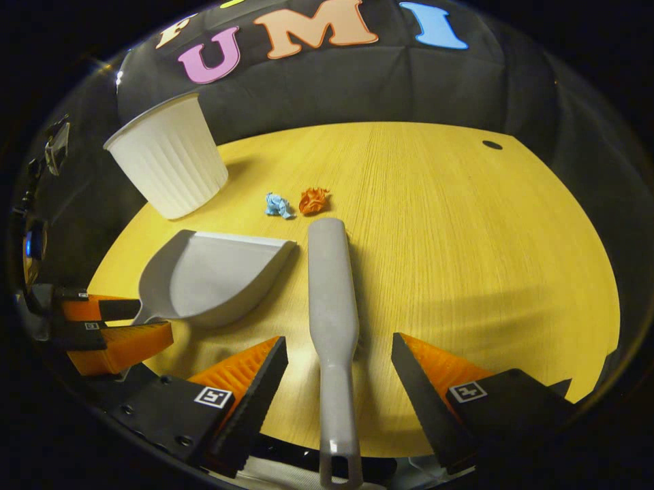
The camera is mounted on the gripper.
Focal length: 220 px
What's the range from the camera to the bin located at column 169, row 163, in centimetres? 27.4 centimetres or so.
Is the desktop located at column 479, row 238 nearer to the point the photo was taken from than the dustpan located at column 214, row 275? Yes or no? Yes
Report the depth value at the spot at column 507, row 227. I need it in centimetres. Around 20.4 centimetres.
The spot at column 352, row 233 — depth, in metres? Looks like 0.240 metres.
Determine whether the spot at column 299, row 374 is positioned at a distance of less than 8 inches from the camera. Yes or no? Yes
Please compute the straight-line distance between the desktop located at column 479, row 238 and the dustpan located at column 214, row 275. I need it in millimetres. 304 millimetres or so.
